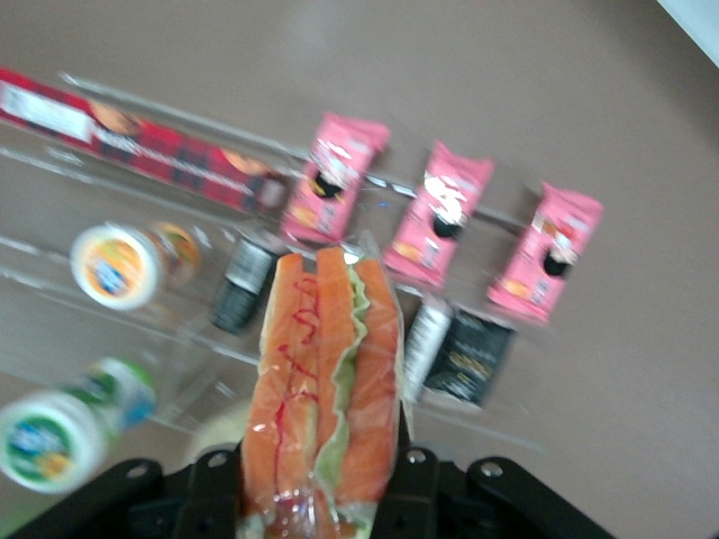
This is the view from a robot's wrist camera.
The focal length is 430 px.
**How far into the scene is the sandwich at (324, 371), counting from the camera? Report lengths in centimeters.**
About 13 centimetres

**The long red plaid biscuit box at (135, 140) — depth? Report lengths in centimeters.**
About 34 centimetres

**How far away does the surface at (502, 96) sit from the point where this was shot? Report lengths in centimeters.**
About 44 centimetres

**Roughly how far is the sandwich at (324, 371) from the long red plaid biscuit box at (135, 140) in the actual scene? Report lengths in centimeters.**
About 30 centimetres

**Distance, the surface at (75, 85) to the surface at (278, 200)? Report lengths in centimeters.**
About 26 centimetres

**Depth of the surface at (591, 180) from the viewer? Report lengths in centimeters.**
About 44 centimetres

